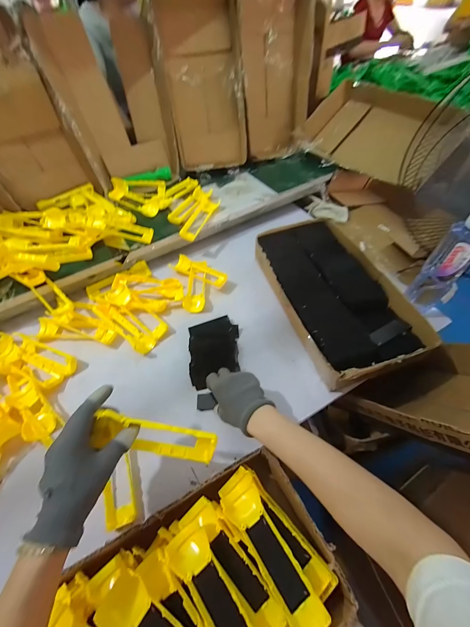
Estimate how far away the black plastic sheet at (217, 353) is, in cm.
54.2
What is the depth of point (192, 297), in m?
0.640
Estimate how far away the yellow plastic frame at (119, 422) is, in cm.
35.0
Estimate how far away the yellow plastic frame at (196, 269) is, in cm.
67.9
